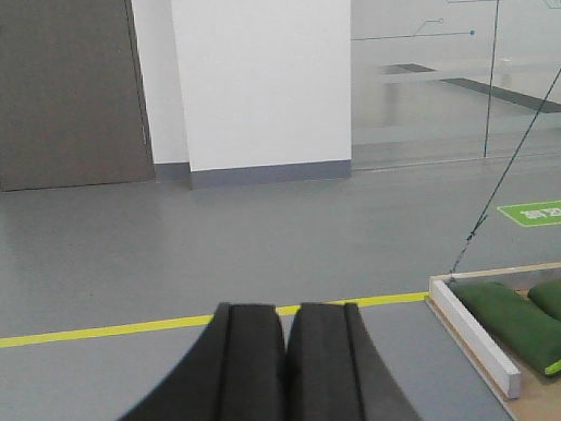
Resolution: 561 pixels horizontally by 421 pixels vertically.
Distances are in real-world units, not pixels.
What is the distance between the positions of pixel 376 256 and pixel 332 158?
3.663 feet

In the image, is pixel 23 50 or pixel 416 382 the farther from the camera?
pixel 23 50

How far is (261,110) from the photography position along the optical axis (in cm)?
303.9

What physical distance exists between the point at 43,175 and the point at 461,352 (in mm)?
2649

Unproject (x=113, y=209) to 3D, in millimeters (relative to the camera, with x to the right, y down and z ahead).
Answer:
(-884, -3, 2883)

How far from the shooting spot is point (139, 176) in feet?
10.929

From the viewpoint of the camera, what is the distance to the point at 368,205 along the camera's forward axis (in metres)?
2.739

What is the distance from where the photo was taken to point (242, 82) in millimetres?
2974

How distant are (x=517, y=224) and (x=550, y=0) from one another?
155.7 centimetres

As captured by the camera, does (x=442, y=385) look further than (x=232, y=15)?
No

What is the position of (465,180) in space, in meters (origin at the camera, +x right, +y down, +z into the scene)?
(1.048, -0.170, 3.039)

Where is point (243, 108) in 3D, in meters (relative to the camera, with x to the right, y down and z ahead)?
(-0.209, -0.573, 3.022)

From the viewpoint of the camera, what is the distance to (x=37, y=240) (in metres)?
2.547

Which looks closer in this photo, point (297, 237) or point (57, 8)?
point (297, 237)

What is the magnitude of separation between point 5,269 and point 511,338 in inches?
76.23

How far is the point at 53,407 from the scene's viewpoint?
146.0 cm

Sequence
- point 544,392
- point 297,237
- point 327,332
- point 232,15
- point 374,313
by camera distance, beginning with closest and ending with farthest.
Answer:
point 327,332, point 544,392, point 374,313, point 297,237, point 232,15

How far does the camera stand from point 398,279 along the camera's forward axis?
2.003 m

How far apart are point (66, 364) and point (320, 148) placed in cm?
193.8

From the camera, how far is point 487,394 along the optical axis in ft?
4.630

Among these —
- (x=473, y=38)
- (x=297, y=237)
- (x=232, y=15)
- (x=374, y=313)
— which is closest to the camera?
(x=374, y=313)

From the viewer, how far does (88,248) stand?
2431 mm

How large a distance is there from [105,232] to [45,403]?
1.203 m
